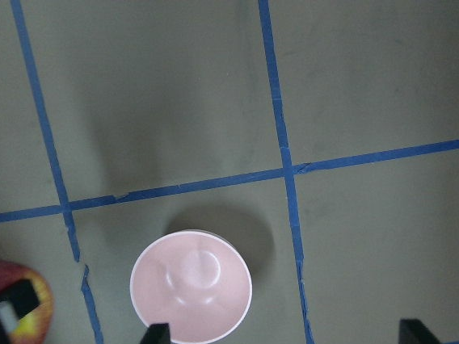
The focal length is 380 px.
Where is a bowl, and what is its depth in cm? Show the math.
Location: (191, 278)
Endpoints: (141, 254), (243, 318)
Span in pixels = √((243 - 141)² + (318 - 254)²) = 120 px
Real span ≈ 11.9 cm
Depth = focal length · real span / span in pixels = 380 · 11.9 / 120 = 37.7 cm
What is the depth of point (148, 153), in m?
0.40
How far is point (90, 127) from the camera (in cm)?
39.0
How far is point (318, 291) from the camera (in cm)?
42.7
